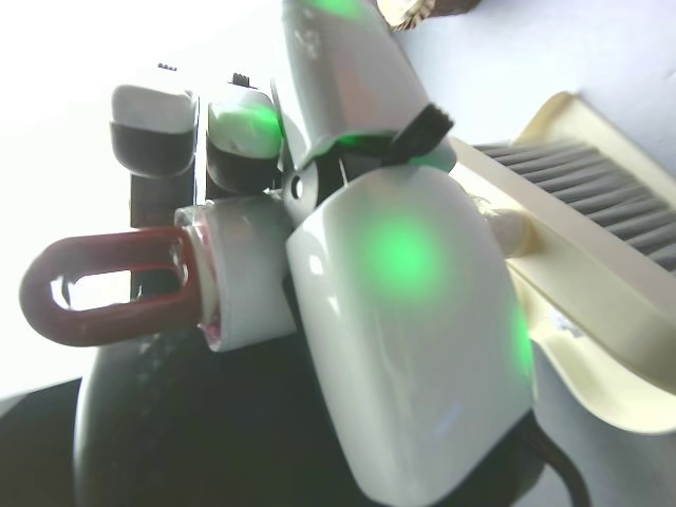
depth difference (the spot at x=569, y=411 farther than the spot at x=585, y=58) - 0.07 metres
depth difference (the spot at x=505, y=18 farther than the spot at x=652, y=35) - 0.07 metres
depth difference (the spot at x=600, y=453 farther than the spot at x=578, y=66) - 0.05 metres
the spot at x=512, y=75 z distance from camera - 0.22 metres
the spot at x=512, y=75 to the spot at x=585, y=58 dist - 0.05 metres
